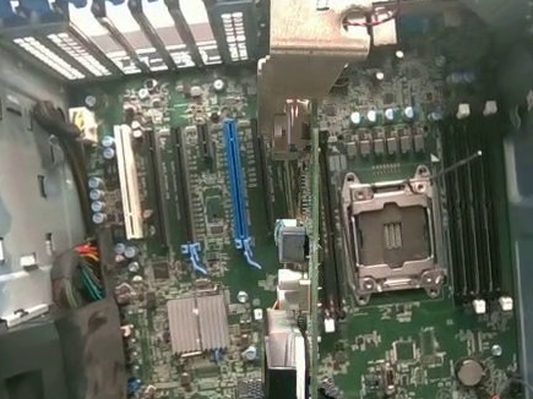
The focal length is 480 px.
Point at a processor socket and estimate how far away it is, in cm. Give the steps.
Pixel: (392, 231)
Opposite edges: (388, 181), (398, 289)
Size in the image = sqrt((398 - 388)**2 + (289 - 181)**2) = 108 px
True size ~ 8.4 cm
Distance = focal length * true size / size in the image = 480 * 8.4 / 108 = 37.3 cm
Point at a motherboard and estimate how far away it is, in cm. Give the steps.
Pixel: (199, 205)
Opposite edges: (115, 279), (503, 201)
Size in the image = sqrt((503 - 115)**2 + (279 - 201)**2) = 396 px
True size ~ 30.8 cm
Distance = focal length * true size / size in the image = 480 * 30.8 / 396 = 37.3 cm
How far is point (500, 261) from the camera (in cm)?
37.1
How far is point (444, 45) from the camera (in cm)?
36.5
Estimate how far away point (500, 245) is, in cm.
37.2
